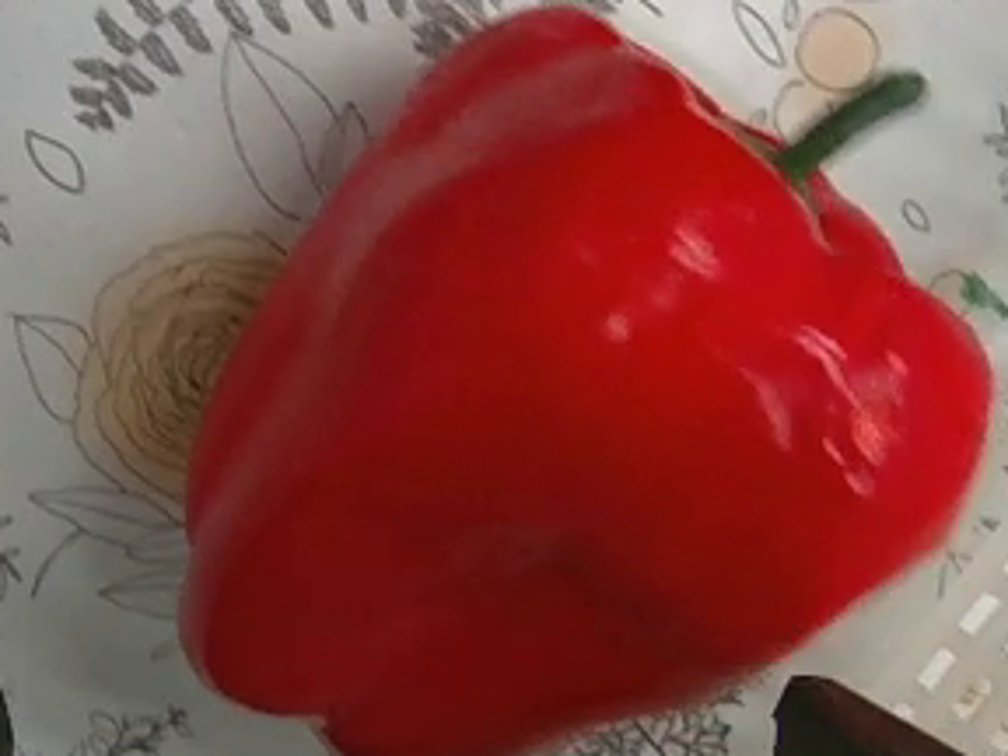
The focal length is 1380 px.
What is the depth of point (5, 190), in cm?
17.5
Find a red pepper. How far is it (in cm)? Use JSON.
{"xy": [593, 435], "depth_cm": 13.1}
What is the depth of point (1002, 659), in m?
0.210
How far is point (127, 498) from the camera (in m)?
0.193
